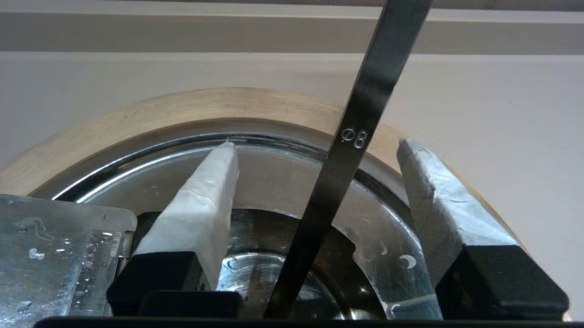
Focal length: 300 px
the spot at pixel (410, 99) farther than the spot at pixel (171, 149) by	4 centimetres.
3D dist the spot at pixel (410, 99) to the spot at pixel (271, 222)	14 centimetres.
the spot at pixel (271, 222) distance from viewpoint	16 centimetres.
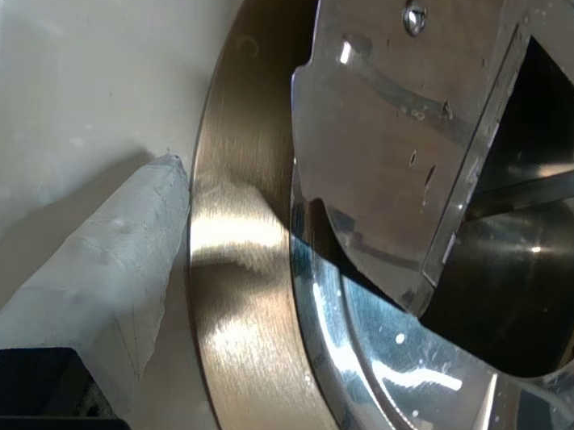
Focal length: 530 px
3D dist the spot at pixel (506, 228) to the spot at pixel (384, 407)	10 centimetres.
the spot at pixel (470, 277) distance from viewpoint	21 centimetres.
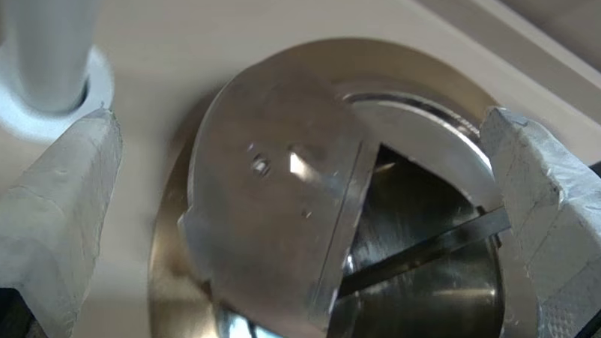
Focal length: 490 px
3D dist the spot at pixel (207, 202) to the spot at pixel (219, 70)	8 centimetres.
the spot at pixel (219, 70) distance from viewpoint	29 centimetres.
